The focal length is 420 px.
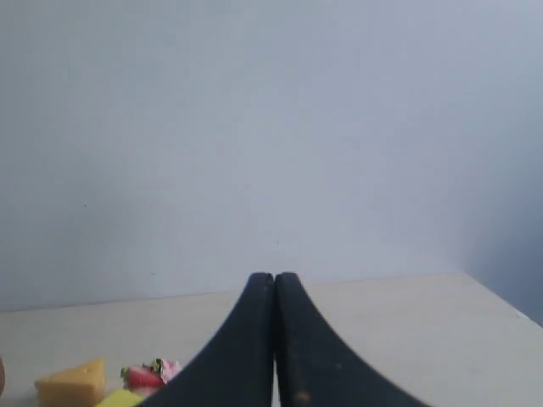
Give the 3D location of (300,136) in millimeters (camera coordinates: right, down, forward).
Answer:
(48, -79, 653)

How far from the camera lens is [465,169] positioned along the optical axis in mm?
693

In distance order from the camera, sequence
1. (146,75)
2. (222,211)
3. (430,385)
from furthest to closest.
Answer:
(222,211) → (146,75) → (430,385)

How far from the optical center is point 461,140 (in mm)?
680

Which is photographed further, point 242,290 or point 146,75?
point 242,290

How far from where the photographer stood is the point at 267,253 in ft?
2.284

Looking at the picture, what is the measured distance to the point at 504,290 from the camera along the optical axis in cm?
75.7

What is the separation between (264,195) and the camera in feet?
2.202

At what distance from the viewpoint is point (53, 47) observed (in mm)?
586

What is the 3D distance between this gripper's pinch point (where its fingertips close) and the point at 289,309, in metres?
0.027

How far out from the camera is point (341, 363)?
73mm

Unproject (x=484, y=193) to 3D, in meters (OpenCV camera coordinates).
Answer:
(0.360, 0.011, 0.707)

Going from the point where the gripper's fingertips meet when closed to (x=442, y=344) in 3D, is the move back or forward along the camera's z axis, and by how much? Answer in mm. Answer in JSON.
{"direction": "forward", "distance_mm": 419}

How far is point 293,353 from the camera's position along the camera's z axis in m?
0.077

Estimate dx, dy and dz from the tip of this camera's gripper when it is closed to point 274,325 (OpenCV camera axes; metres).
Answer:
(-0.001, -0.002, -0.023)

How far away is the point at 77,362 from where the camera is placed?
53.6 cm

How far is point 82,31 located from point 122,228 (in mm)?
293

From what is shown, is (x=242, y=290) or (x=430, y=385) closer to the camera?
(x=430, y=385)

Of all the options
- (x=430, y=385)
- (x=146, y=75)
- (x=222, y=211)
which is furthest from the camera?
(x=222, y=211)

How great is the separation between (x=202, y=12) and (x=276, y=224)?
33.8 cm

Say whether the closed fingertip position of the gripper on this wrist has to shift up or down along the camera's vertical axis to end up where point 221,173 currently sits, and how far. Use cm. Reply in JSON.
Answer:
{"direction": "up", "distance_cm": 5.5}

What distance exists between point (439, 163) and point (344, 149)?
15.9 cm

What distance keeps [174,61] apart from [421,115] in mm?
387

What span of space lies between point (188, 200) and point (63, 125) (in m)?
0.211

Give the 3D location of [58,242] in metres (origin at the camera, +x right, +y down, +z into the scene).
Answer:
(-0.329, 0.086, 0.658)

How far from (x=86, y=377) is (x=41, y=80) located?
404 millimetres

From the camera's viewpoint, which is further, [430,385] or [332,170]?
[332,170]
